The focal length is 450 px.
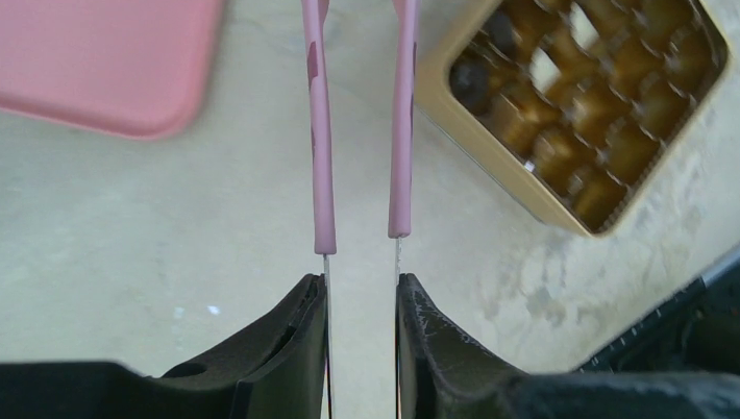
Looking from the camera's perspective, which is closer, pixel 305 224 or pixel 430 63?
pixel 430 63

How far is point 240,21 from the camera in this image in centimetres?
27.6

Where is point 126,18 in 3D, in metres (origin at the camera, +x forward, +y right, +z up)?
(0.258, -0.138, 0.109)

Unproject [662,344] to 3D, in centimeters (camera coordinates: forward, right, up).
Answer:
(42.2, 28.5, -13.1)

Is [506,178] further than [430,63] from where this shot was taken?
Yes

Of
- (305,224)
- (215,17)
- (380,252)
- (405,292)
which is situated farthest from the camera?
(380,252)

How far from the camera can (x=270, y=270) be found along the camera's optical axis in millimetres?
310

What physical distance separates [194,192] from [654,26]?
1.100 ft

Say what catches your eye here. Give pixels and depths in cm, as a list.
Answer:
- gold box (439, 109): 29.2 cm

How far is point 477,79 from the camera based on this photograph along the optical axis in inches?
11.69

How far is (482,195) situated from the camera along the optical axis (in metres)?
0.347

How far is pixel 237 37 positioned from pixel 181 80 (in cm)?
4.3

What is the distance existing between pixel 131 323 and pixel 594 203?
342 millimetres

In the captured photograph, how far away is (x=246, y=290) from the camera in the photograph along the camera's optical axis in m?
0.308

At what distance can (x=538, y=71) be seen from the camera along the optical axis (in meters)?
0.286

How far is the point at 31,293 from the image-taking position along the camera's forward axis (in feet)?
0.891

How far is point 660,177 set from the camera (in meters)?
0.396

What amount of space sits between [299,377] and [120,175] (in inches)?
9.36
